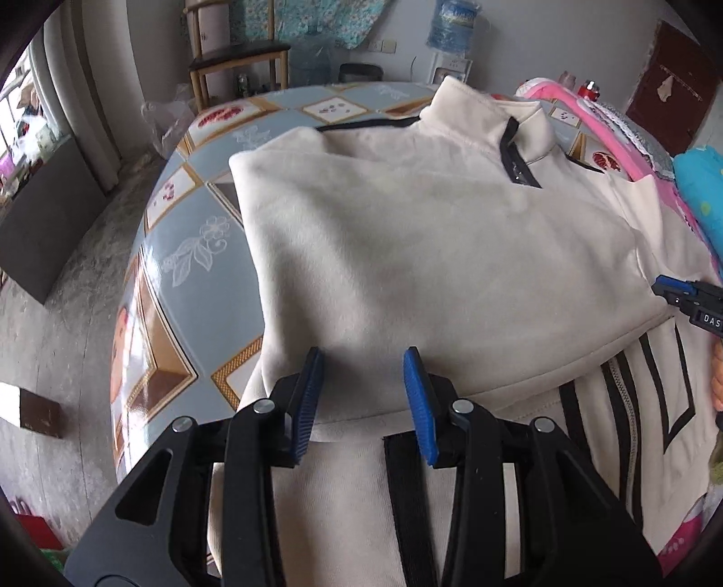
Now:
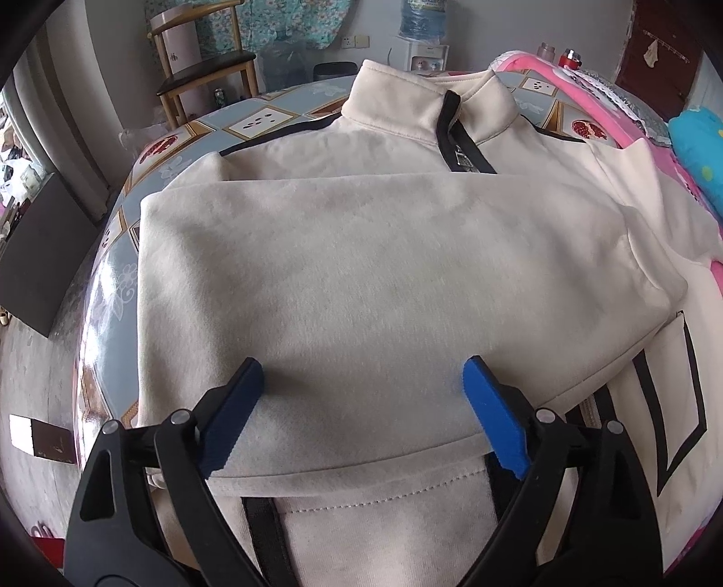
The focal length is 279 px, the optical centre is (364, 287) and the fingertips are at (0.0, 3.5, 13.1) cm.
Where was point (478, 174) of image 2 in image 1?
[533, 188]
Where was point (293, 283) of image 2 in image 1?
[414, 252]
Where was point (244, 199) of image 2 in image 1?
[358, 174]
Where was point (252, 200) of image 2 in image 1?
[366, 177]
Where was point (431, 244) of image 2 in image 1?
[508, 236]
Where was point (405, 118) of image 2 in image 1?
[477, 133]
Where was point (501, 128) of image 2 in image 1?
[544, 153]
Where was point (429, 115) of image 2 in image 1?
[495, 134]
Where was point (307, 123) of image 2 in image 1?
[388, 120]
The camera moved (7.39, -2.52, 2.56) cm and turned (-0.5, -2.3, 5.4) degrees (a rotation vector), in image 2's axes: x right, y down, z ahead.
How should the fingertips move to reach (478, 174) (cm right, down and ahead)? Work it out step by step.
In image 1: (533, 188)
Lens distortion: too large to triangulate
Depth by eye ≈ 18.1 cm
Right of the camera ≈ 8.5 cm
Down from the camera ≈ -8.3 cm
From the fingertips = (right, down, depth) - fingertips = (8.5, -8.3, 18.1) - (0.0, 3.5, 13.1) = (8.5, -11.8, 5.0) cm
Between the fingers? no
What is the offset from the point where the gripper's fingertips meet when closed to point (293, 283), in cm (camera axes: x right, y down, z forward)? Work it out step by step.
In image 1: (414, 252)
Lens distortion: small
With the camera's turn undone = (414, 252) rotated by (0.5, 2.3, -5.4) degrees = (422, 244)
Parallax in x = 422 - 293 = 129 px
Pixels from centre = 422 - 364 = 58 px
Depth = (focal length * move right - pixels from centre * move ahead) / parallax = (279 * 7.39 - 58 * 2.56) / 129 = (2061.81 - 148.48) / 129 = 1913.33 / 129 = 14.8 cm
Right of the camera = (x - centre x) * depth / focal length = (293 - 364) * 14.8 / 279 = -3.8 cm
Down from the camera = (y - centre y) * depth / focal length = (283 - 287) * 14.8 / 279 = -0.2 cm
From the fingertips = (right, down, depth) - fingertips = (-3.8, -0.2, 14.8) - (0.0, 3.5, 13.1) = (-3.8, -3.7, 1.7) cm
Between the fingers? no
